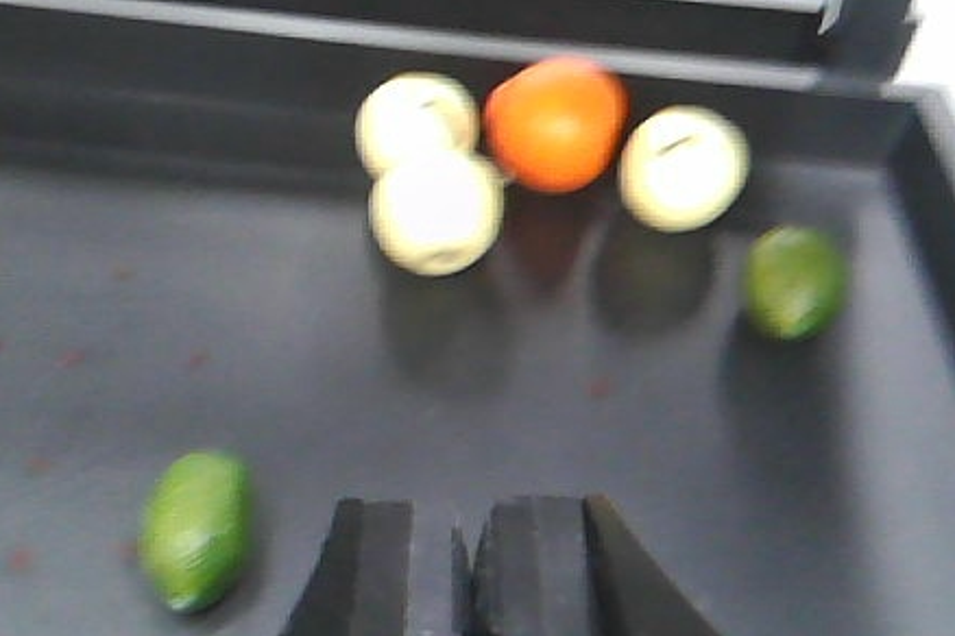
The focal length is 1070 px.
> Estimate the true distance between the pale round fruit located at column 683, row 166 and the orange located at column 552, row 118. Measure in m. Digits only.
0.094
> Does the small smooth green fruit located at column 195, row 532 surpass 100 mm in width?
No
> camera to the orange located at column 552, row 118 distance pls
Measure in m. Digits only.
0.730
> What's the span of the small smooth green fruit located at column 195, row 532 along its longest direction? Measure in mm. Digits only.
78
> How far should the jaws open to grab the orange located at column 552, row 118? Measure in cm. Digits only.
9.6
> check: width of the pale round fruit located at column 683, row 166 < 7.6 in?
Yes
